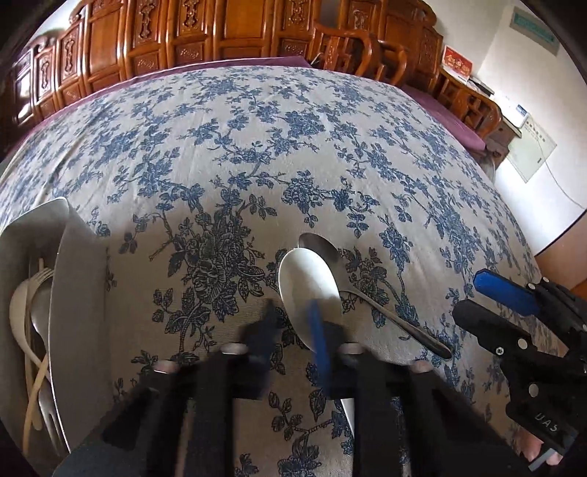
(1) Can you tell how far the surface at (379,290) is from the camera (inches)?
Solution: 5.8 in.
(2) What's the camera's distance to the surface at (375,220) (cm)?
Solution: 17.8 cm.
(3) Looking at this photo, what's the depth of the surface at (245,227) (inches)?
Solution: 6.1 in.
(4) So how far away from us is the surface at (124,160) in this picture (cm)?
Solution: 17.6 cm.
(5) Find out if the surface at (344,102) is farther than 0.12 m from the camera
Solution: Yes.
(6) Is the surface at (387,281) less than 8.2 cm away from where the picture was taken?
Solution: No.
